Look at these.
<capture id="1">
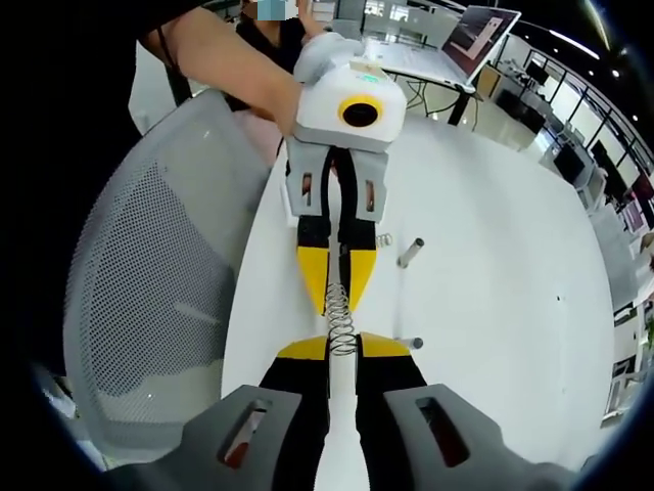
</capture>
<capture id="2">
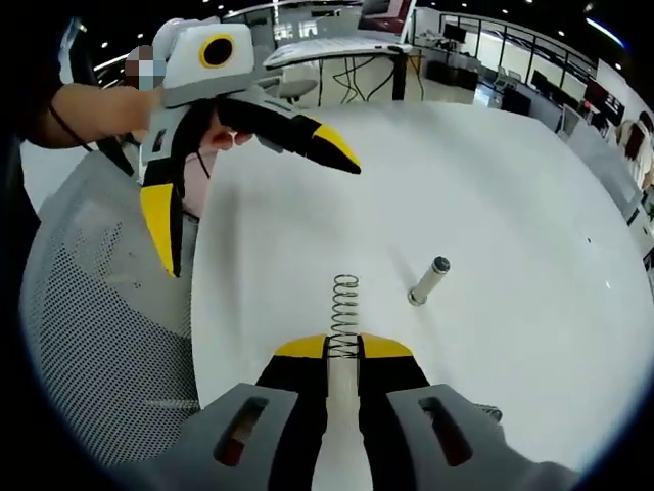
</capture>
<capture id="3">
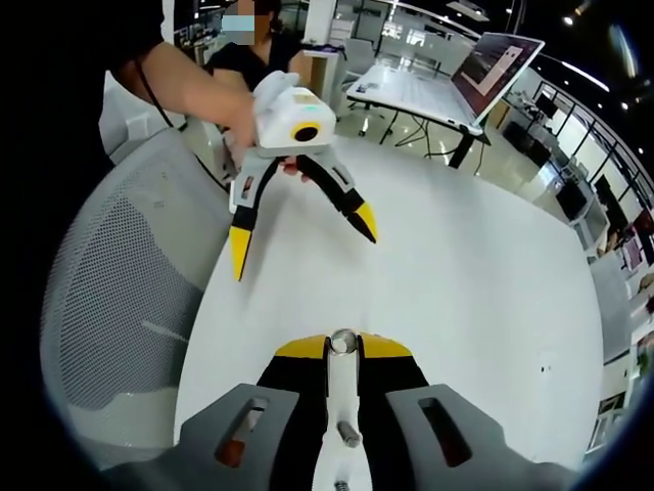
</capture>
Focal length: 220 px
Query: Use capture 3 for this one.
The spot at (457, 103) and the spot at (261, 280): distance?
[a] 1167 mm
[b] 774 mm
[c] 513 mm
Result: c
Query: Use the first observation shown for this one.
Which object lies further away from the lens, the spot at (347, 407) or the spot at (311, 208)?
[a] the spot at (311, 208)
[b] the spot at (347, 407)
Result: b
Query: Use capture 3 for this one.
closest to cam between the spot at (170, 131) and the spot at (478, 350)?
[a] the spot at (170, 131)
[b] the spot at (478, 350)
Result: a
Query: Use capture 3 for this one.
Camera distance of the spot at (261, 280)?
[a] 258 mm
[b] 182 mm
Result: a
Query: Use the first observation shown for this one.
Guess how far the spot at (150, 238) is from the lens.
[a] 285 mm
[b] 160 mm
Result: b
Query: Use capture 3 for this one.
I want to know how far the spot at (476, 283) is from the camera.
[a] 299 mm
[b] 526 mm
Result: a
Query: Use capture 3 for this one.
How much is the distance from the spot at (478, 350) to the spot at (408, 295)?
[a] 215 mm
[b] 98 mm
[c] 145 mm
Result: c
